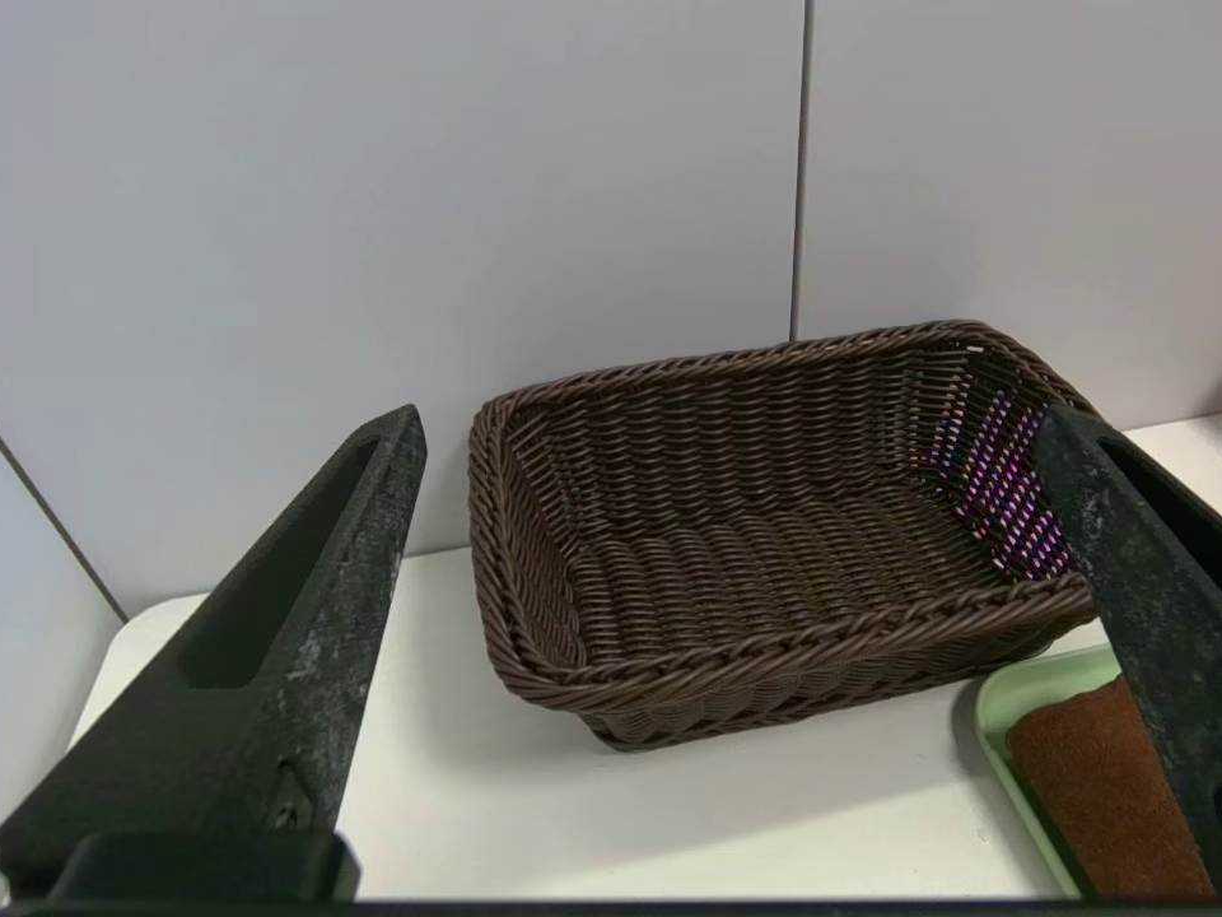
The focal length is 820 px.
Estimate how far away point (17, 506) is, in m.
0.414
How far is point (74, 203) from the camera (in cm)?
34.5
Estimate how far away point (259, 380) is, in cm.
41.1
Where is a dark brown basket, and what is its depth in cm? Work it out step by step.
Location: (769, 552)
Endpoints: (759, 351), (816, 712)
Size in pixels = √((816 − 759)² + (712 − 351)²) = 365 px
Physical size ≈ 18.8 cm
Distance = focal length × physical size ÷ size in pixels = 820 × 18.8 ÷ 365 = 42.2 cm
